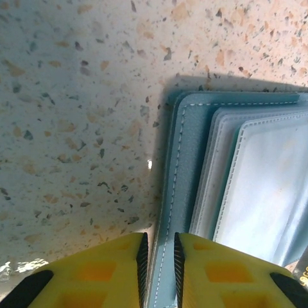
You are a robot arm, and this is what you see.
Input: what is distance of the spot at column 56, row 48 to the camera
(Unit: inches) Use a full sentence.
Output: From the viewpoint of this photo, the spot at column 56, row 48 is 2 in away.
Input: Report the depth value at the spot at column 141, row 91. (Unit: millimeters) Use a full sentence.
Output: Seen from the camera, the spot at column 141, row 91 lies at a depth of 74 mm.
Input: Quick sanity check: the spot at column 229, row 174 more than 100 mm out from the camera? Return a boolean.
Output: False
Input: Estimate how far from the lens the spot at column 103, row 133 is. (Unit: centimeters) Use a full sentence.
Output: The z-distance from the camera to the spot at column 103, row 133 is 7 cm.
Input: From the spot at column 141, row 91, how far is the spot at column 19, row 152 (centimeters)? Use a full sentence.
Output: The direct distance between the spot at column 141, row 91 and the spot at column 19, row 152 works out to 4 cm.
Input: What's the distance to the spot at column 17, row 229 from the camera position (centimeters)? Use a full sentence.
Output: The depth of the spot at column 17, row 229 is 7 cm.
